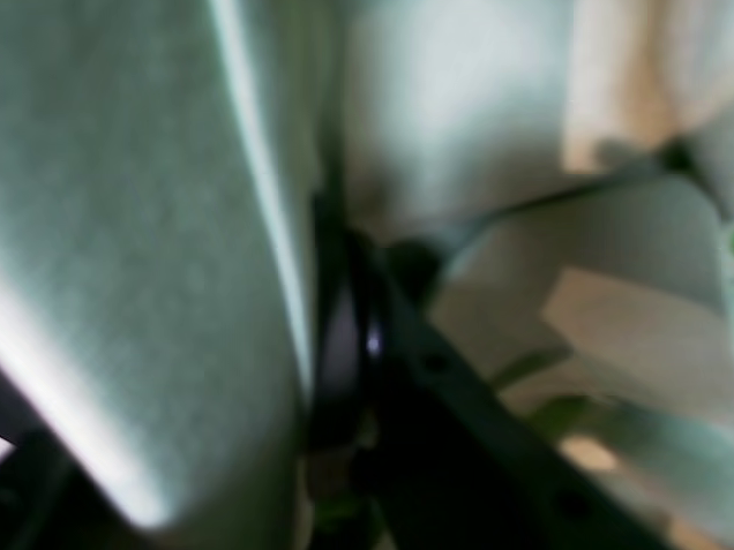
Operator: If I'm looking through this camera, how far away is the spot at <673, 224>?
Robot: ~12.3 centimetres
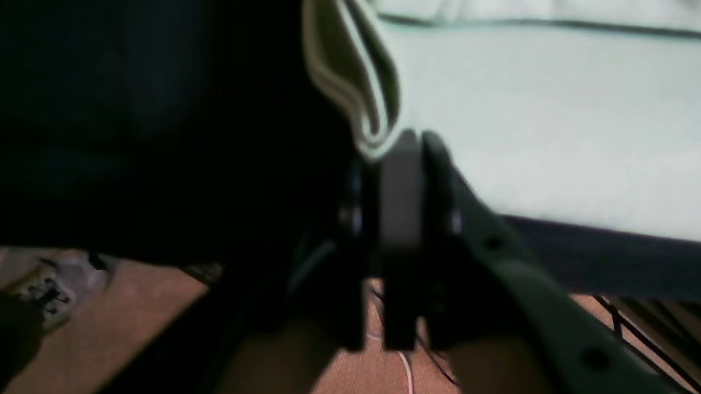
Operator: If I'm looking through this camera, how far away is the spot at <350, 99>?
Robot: ~10.9 centimetres
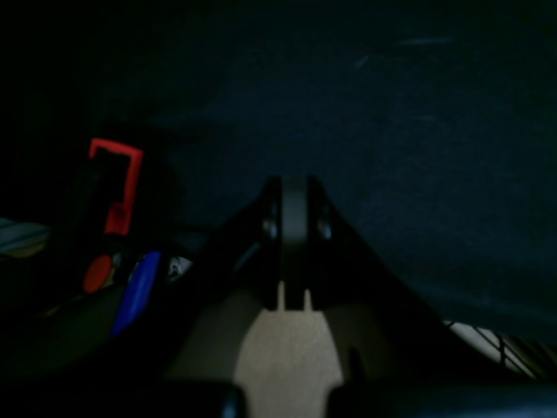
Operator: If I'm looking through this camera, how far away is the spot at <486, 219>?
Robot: ~17.7 centimetres
